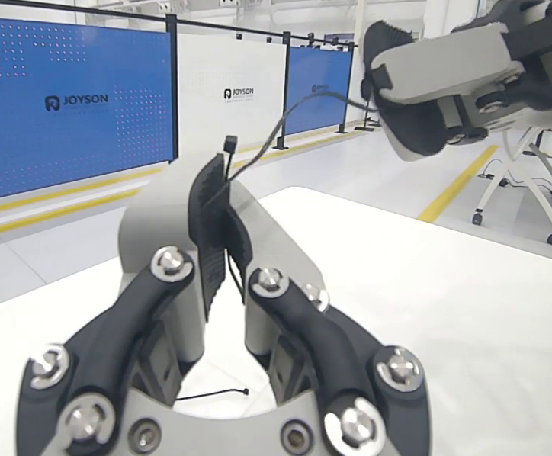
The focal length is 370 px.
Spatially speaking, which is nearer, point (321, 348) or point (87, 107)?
point (321, 348)

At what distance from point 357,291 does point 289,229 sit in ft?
0.617

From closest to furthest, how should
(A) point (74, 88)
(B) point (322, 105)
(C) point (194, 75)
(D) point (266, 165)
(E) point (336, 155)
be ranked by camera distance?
1. (A) point (74, 88)
2. (C) point (194, 75)
3. (D) point (266, 165)
4. (E) point (336, 155)
5. (B) point (322, 105)

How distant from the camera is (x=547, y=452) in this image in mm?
324

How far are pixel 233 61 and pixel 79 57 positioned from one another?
50.88 inches

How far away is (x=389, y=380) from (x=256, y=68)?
326.3cm

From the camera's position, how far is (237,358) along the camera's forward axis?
37.9 centimetres

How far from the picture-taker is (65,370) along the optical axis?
0.071 metres

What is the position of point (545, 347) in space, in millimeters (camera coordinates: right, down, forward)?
(291, 129, 442)

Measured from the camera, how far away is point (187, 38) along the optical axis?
7.821 ft

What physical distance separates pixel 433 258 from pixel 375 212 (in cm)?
17.7

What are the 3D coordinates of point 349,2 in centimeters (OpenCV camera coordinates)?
(119.1, -354.8, 556.0)

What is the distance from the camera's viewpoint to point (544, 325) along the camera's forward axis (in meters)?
0.476

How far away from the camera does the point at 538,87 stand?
146mm

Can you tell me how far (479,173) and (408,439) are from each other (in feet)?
11.398

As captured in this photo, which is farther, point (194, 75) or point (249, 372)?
point (194, 75)

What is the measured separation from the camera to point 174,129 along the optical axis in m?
2.558

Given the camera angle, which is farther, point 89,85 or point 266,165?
point 266,165

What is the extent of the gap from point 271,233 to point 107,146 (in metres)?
2.402

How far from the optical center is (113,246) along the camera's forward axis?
1.687 m

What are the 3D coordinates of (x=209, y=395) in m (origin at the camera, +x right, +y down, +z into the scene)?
(-0.060, 0.149, 0.338)

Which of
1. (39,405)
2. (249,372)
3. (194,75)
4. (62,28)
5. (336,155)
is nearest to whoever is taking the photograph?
(39,405)

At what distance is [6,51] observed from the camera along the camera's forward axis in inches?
61.10
